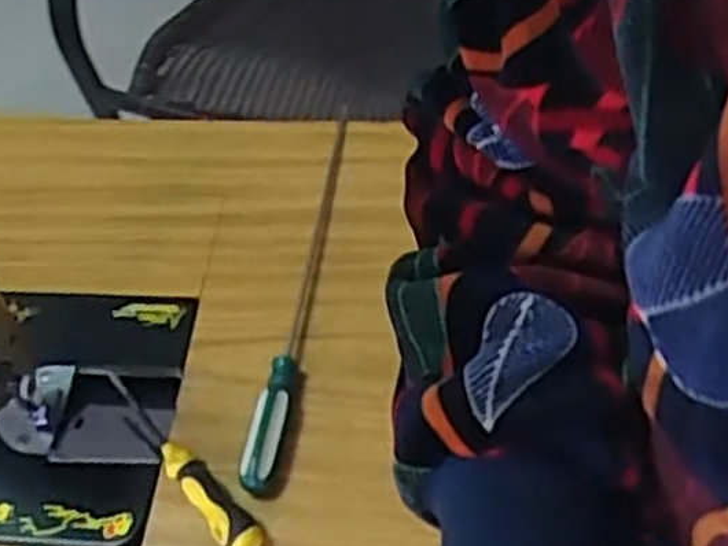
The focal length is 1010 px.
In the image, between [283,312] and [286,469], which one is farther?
[283,312]

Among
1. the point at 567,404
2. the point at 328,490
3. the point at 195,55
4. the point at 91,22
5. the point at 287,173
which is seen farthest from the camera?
the point at 91,22

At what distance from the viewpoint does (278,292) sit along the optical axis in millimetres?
711

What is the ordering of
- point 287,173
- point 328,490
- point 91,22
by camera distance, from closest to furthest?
point 328,490 → point 287,173 → point 91,22

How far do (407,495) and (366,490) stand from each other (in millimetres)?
261

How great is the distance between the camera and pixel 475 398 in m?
0.333

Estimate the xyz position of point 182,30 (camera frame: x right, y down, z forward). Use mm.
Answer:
(-252, -336, 1379)

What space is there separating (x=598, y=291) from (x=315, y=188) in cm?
43.0

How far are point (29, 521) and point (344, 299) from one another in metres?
0.241

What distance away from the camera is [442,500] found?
1.134 feet

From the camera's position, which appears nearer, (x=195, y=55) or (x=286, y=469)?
(x=286, y=469)

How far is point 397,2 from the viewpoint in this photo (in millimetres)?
1537

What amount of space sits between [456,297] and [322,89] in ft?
3.467

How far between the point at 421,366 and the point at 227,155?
0.444 metres

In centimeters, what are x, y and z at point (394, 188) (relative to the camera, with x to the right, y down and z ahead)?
(2.3, -6.3, 74.5)

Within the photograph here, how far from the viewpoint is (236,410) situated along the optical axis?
0.661 metres

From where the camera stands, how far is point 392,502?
23.86 inches

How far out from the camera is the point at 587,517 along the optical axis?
0.327 m

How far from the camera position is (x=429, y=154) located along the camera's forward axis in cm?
39.9

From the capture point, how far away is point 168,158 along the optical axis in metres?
0.790

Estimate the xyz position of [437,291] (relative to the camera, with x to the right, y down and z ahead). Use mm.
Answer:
(27, 6, 371)

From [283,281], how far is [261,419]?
0.120m
